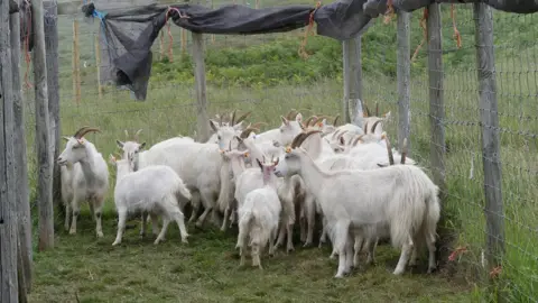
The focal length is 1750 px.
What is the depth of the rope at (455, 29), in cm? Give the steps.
Edges: (450, 4), (460, 47)
Actual size ≈ 36.6 cm
Size in pixels = √((460 - 450)² + (47 - 4)²) = 44 px
Depth = focal length · actual size / size in pixels = 1750 · 36.6 / 44 = 1455.7 cm
